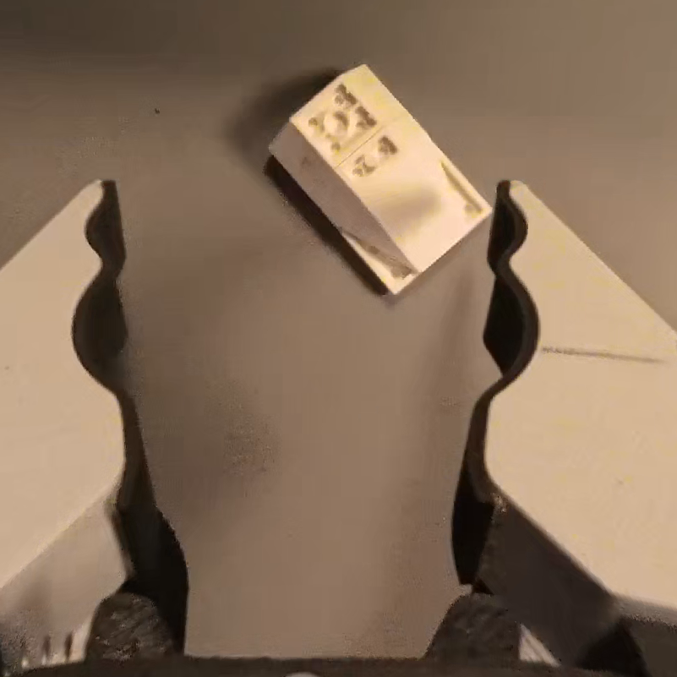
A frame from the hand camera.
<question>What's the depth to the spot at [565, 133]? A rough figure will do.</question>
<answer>0.17 m</answer>
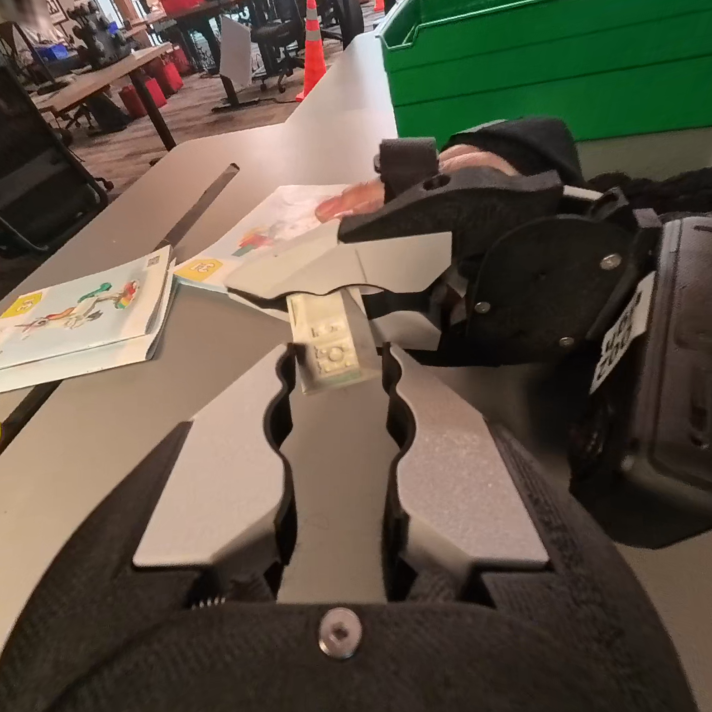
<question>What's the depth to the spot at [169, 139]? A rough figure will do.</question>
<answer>3.07 m</answer>
